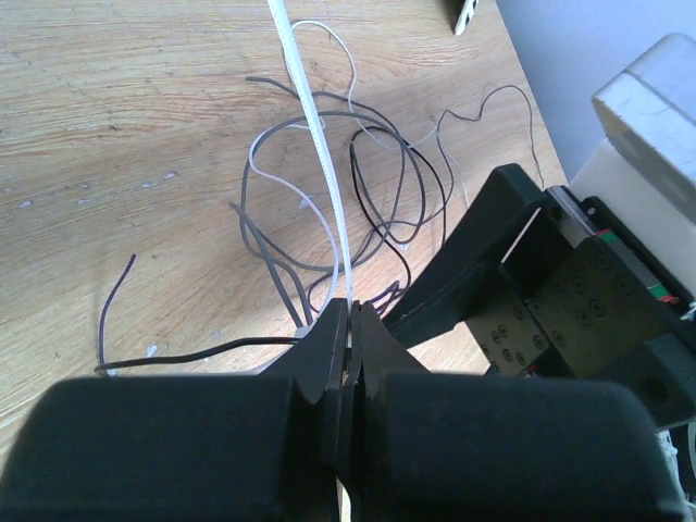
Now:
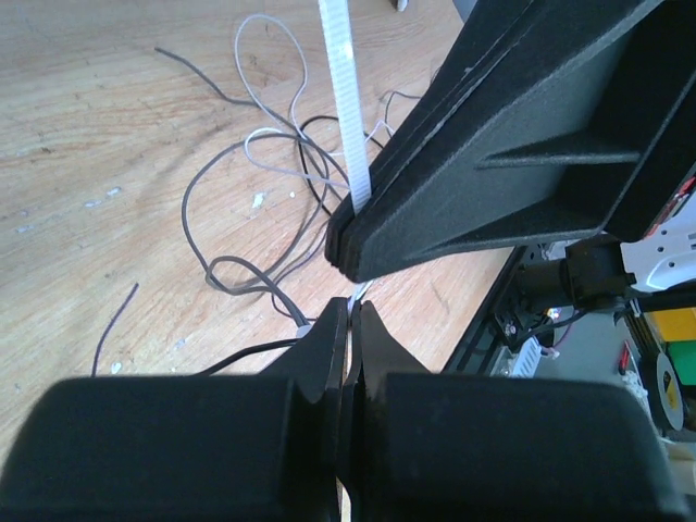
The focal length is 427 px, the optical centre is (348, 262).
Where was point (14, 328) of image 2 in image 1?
[61, 297]
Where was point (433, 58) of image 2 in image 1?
[484, 84]
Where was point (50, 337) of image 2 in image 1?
[93, 310]
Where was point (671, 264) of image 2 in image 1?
out of view
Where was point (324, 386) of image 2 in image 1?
on the gripper
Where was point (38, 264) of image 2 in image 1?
[91, 237]
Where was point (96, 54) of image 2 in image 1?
[169, 43]
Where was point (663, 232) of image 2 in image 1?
out of view
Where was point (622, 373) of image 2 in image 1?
hidden
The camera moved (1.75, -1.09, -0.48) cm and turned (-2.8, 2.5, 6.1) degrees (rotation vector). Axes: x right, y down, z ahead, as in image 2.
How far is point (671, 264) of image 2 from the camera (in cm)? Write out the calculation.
Match in image 1: out of view, so can't triangulate
Estimated depth ≈ 42.6 cm
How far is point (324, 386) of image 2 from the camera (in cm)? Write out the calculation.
Match in image 1: it moves with the camera, so can't triangulate
Estimated depth ≈ 7.3 cm
